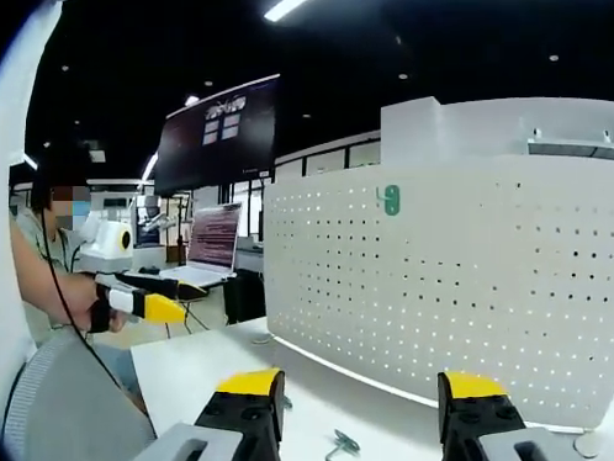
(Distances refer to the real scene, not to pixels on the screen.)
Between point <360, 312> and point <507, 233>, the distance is 26 centimetres.
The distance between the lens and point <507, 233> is 24 centimetres.
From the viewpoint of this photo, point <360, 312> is 41 centimetres away.
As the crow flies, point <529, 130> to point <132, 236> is 579 centimetres.
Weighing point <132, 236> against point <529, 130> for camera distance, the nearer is point <529, 130>.
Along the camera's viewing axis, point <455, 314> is 29 centimetres out.
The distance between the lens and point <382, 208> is 38 centimetres.
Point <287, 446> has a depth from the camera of 25 centimetres.
